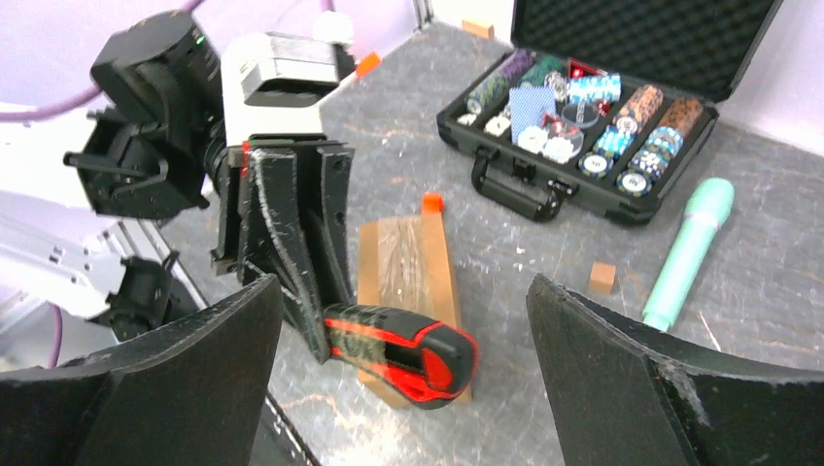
How far is the red-and-black utility knife at (404, 347) from where the picture was taken? Tell me briefly.
176 mm or so.
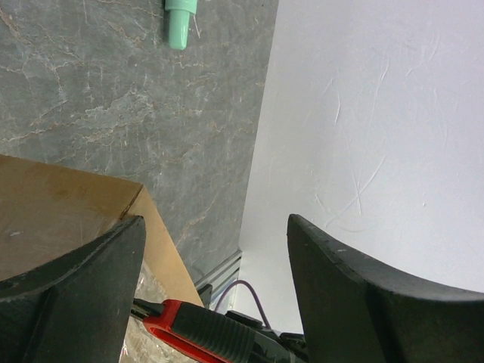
How far is the box at (18, 209) from where the picture was taken? Tell me briefly.
148 mm or so.
